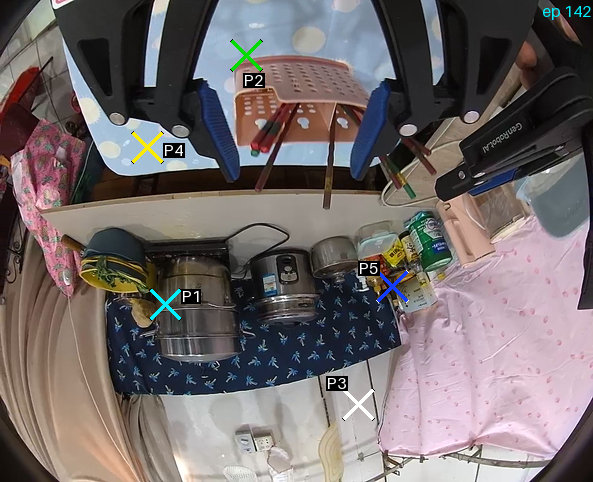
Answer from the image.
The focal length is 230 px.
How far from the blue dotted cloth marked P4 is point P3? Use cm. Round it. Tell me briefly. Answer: About 137 cm.
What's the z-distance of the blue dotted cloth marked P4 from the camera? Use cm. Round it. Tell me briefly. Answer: It's about 37 cm away.
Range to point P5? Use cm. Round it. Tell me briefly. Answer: About 101 cm from the camera.
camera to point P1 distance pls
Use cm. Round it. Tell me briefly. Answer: The depth is 58 cm.
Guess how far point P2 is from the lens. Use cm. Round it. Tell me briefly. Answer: Close to 26 cm.
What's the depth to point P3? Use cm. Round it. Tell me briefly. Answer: It's roughly 94 cm from the lens.
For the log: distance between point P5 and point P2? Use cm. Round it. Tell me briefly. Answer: 106 cm
